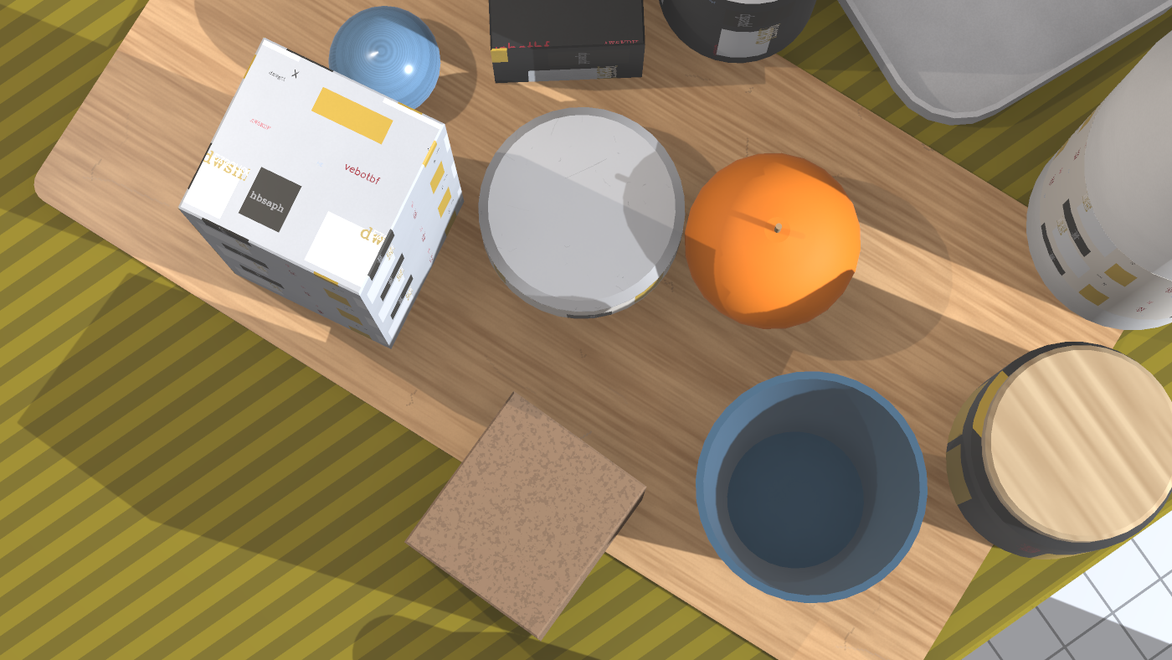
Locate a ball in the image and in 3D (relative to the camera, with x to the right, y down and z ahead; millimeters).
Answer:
(388, 54), at (-81, -113, 1293)

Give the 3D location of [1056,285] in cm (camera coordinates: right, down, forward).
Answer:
(19.5, -1.9, 131.1)

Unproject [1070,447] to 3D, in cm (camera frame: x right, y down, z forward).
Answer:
(18.5, 4.5, 121.2)

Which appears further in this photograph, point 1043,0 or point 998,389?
point 1043,0

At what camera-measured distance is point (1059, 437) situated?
1.212 metres

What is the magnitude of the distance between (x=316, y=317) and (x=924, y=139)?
10.54 inches

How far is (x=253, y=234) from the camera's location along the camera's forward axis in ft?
3.740

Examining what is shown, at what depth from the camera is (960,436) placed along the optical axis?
4.168 ft

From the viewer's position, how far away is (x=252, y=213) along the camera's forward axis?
3.743 ft

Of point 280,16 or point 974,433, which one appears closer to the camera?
point 974,433

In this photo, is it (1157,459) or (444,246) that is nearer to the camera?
(1157,459)

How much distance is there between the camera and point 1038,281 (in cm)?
133.0

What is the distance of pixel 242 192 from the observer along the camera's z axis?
114.2 cm

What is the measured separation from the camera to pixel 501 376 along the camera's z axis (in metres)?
1.326

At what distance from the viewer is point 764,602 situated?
1316 mm

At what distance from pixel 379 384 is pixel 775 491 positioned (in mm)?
171

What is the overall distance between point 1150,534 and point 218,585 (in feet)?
2.700

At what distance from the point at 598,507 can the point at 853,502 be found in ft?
0.465
